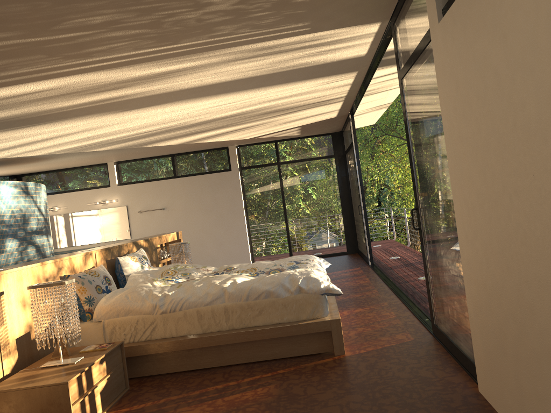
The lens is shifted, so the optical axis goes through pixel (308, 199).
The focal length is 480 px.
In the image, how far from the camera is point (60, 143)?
444 centimetres

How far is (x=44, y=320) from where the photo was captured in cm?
296

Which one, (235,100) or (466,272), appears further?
(235,100)

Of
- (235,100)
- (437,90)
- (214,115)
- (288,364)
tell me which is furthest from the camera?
(214,115)

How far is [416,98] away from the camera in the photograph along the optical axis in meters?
3.26

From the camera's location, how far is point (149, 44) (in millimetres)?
2860

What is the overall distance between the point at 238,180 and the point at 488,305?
7.65 m

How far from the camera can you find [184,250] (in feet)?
19.7

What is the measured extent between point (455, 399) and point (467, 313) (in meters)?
0.48

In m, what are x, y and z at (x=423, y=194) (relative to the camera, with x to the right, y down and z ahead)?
(0.82, -0.04, 3.43)

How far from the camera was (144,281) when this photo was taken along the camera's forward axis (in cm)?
404

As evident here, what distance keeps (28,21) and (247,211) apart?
24.6 ft

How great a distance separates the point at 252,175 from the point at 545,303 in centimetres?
824

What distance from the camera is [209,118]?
17.0 feet

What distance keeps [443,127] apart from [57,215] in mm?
9034

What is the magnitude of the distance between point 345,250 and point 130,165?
4669mm

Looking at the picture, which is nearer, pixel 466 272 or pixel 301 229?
pixel 466 272

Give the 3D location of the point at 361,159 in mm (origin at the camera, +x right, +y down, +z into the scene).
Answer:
(1636, -1243, 14796)

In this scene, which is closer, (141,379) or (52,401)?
(52,401)

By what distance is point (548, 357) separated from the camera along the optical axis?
1722 mm

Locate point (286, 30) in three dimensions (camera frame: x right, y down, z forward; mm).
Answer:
(-153, -1170, 3300)

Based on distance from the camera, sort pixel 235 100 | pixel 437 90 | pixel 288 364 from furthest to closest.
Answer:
pixel 235 100 > pixel 288 364 > pixel 437 90

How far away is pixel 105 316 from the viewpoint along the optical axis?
3.63m
